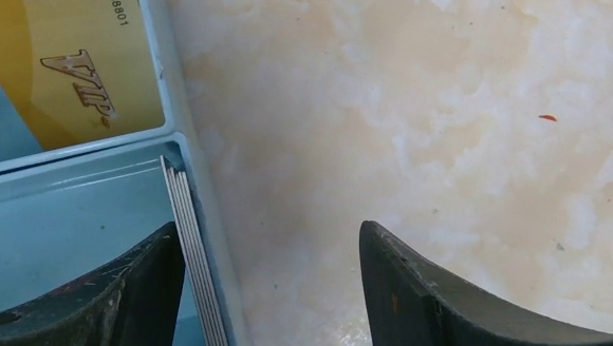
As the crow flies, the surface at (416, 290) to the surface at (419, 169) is 0.127 m.
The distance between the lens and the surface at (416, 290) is 0.091 m.
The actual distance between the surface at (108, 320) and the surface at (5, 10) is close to 0.109 m.
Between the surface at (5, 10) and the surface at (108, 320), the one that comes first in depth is the surface at (108, 320).
